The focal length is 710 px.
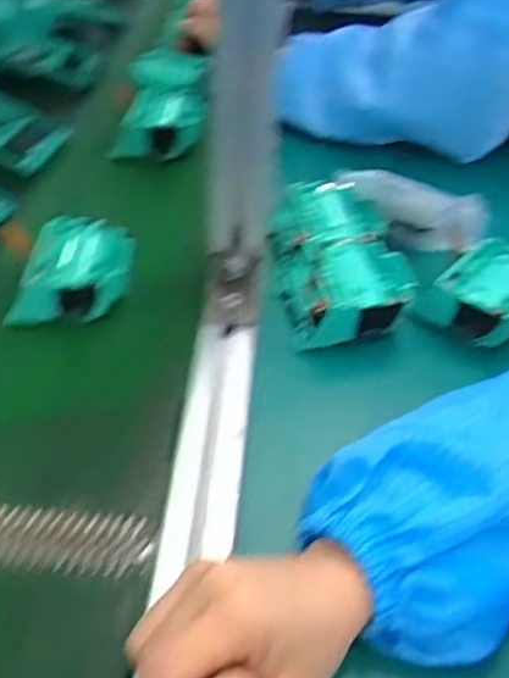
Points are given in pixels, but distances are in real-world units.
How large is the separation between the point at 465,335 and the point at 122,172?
1.148 ft

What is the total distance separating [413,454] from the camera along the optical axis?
35.2cm

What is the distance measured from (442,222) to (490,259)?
8.1 cm

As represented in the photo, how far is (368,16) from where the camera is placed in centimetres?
96.0

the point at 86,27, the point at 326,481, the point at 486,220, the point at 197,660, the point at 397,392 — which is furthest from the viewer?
the point at 86,27

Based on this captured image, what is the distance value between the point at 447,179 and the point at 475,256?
201 mm

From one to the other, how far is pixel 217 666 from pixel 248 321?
268mm

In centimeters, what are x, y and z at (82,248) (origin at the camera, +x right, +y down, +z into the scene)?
(-12.3, -6.5, 49.8)

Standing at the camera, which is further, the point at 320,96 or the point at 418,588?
the point at 320,96

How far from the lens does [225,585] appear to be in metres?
0.29

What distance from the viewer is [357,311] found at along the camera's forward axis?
0.46 m

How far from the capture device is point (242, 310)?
500 mm

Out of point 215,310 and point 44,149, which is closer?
point 215,310

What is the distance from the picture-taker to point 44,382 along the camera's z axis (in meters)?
0.48

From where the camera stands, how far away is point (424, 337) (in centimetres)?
50.5

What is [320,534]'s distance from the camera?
34.6 cm

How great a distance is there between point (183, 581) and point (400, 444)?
123 millimetres

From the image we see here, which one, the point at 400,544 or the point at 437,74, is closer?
the point at 400,544

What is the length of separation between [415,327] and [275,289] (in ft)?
0.35

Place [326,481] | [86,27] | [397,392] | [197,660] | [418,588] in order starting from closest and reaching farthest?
[197,660]
[418,588]
[326,481]
[397,392]
[86,27]

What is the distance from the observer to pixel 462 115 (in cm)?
64.1

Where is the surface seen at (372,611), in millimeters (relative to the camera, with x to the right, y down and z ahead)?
(52, 121, 322)

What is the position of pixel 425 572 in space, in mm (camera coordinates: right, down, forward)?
(75, 103, 321)
